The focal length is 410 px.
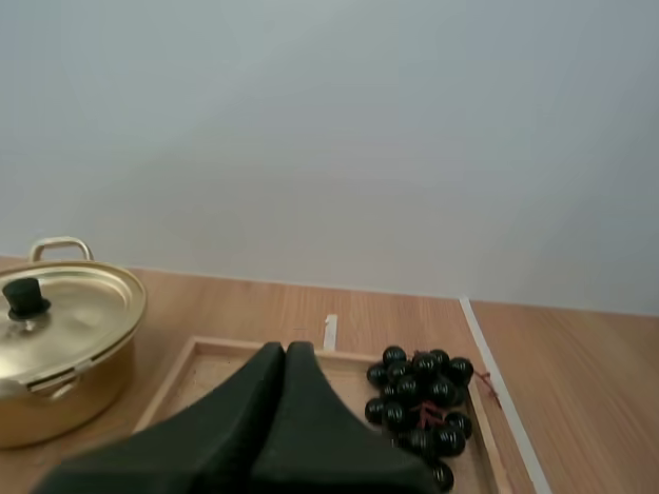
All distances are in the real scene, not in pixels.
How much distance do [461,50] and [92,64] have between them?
15.10 inches

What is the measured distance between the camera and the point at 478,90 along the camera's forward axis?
1.421ft

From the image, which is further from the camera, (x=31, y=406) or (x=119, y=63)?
(x=119, y=63)

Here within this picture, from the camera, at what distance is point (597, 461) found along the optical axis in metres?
0.352

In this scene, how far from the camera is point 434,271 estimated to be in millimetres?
552

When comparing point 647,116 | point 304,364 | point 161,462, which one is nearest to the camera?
point 161,462

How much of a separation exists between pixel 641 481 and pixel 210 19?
574mm

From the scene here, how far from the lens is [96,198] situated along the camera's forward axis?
1.630ft

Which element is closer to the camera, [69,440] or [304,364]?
[304,364]

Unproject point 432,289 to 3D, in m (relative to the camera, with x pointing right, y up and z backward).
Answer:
(0.143, -0.059, -0.564)

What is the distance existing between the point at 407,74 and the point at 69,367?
0.406 m

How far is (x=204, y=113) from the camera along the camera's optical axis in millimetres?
449

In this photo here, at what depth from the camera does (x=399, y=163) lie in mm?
476

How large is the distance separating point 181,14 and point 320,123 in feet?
0.566

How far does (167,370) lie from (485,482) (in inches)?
12.49

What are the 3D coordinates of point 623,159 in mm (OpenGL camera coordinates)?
(343, 102, -468)

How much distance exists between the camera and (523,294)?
0.571 meters

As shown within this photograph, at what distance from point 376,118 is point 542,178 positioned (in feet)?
0.695

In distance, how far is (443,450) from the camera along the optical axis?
329 millimetres

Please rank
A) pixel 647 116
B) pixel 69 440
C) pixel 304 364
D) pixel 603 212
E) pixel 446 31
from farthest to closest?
pixel 603 212, pixel 647 116, pixel 446 31, pixel 69 440, pixel 304 364

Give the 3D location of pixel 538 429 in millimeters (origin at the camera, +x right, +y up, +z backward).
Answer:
(199, -174, -382)

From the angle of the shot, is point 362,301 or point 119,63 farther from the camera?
point 362,301

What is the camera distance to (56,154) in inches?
18.54
